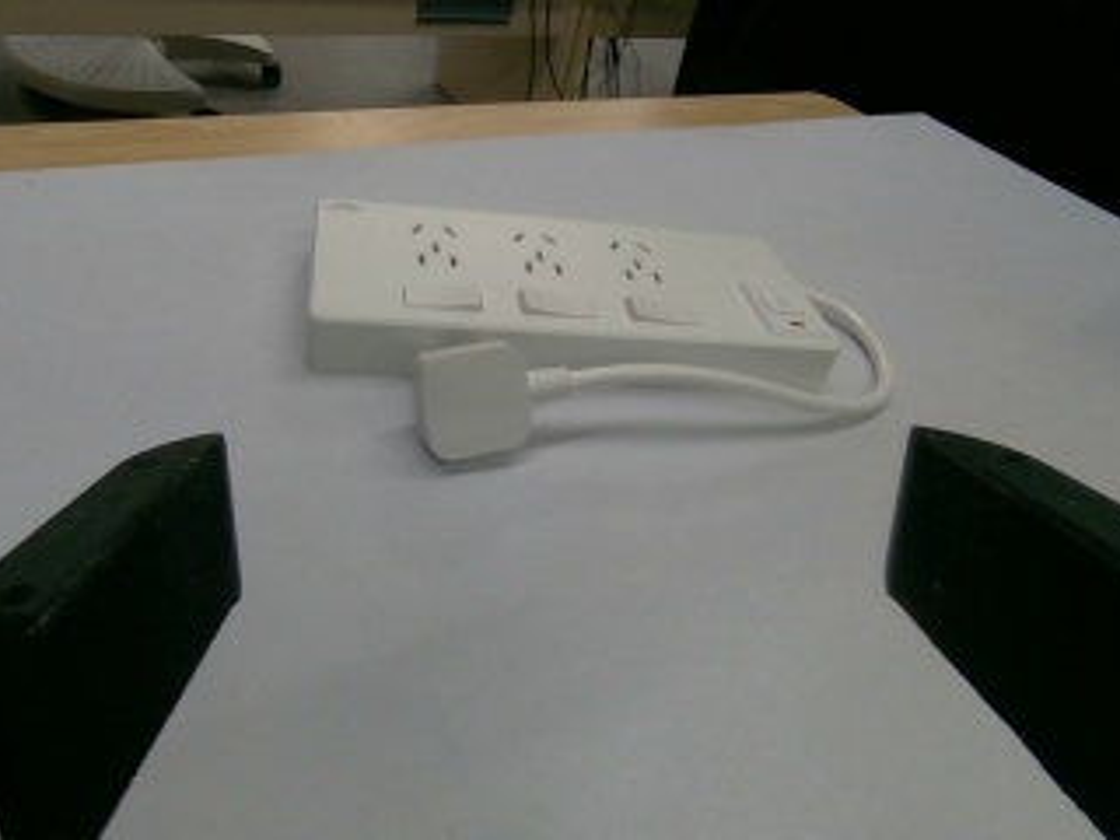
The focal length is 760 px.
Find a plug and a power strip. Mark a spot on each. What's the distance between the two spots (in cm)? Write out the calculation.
Plug: at (474, 397), depth ≈ 24.7 cm
Power strip: at (593, 292), depth ≈ 30.6 cm
Gap in the image plane ≈ 6.5 cm
Depth gap = 30.6 - 24.7 = 5.9 cm
Total distance = sqrt(gap in the image plane^2 + depth gap^2) = sqrt(6.5^2 + 5.9^2) = 8.8 cm
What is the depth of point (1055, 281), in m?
0.448
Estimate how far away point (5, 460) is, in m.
0.229
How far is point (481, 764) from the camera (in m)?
0.187
